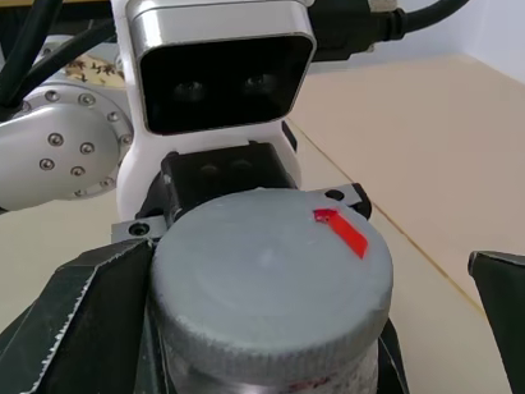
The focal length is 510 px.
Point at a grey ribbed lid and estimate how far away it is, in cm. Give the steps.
Pixel: (266, 299)
Edges: (153, 286), (391, 286)
Apparent size = 391 - 153 = 238 px
Physical size ~ 4.4 cm
Depth = focal length * physical size / apparent size = 510 * 4.4 / 238 = 9.4 cm
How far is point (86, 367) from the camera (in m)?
0.066
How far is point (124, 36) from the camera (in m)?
0.110
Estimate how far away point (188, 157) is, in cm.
14.3
